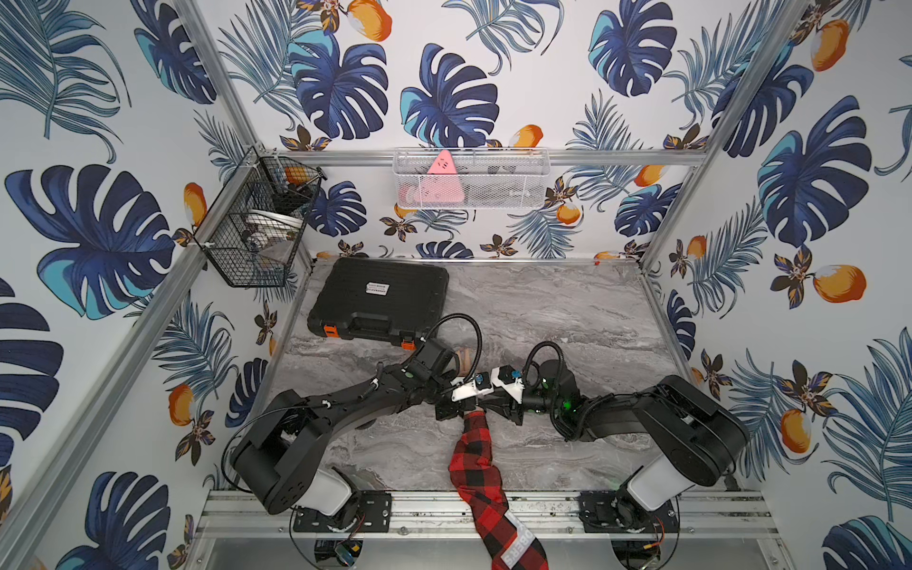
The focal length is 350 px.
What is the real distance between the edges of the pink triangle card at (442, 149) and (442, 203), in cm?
13.5
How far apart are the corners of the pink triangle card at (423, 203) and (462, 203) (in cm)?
10.0
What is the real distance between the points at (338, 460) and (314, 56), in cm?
91.6
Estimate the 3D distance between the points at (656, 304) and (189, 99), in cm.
136.6
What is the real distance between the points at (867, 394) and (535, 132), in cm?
81.8
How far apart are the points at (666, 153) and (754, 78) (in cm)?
21.9
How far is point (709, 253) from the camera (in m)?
0.96
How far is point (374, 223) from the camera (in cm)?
116.3
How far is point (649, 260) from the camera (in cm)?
122.6
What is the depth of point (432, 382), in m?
0.73
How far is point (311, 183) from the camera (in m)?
0.95
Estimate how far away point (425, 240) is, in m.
1.22
